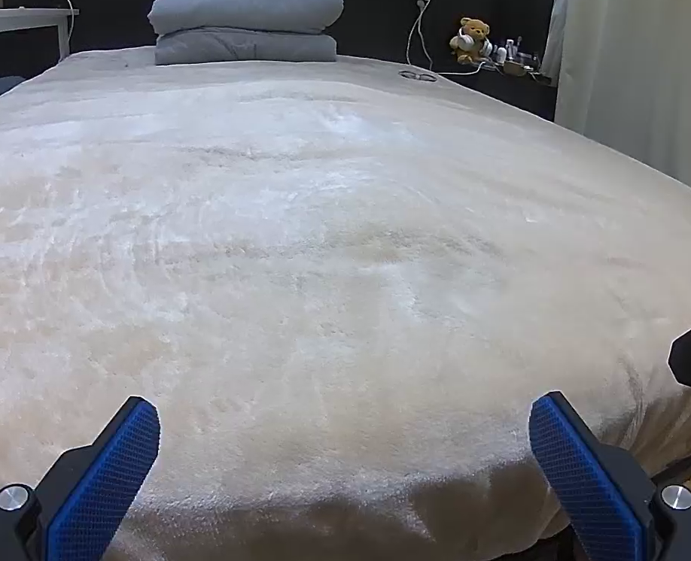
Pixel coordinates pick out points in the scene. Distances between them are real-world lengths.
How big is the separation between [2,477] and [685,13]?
1.93 metres

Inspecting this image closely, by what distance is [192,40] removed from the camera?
1.35 m

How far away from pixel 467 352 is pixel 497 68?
208.0cm

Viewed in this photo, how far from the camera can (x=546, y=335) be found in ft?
0.95

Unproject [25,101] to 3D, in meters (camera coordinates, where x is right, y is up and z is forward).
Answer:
(-0.651, 0.360, 0.729)

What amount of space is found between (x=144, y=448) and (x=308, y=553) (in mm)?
156

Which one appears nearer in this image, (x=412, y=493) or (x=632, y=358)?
(x=412, y=493)

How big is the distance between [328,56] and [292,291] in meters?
1.46

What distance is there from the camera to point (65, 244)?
29.8 centimetres

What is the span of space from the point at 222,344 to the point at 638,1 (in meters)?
1.99

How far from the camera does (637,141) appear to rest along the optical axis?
1.46 metres

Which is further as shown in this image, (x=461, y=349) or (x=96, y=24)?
(x=96, y=24)

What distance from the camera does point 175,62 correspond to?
4.408 feet

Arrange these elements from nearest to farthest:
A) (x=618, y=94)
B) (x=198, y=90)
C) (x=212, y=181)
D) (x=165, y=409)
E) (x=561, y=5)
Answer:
(x=165, y=409)
(x=212, y=181)
(x=198, y=90)
(x=618, y=94)
(x=561, y=5)

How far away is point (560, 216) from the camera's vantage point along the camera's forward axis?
47.5cm

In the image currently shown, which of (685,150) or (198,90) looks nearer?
(198,90)

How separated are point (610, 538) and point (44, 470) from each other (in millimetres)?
211

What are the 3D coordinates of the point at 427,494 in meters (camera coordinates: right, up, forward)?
(0.042, -0.109, 0.217)

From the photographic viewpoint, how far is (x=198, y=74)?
1091 millimetres

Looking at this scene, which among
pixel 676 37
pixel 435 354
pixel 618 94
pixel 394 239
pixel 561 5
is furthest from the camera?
pixel 561 5

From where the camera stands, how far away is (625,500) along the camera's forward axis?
0.07 meters

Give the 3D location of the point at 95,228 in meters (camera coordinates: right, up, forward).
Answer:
(-0.192, 0.039, 0.321)

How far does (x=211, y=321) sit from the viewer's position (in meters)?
0.26
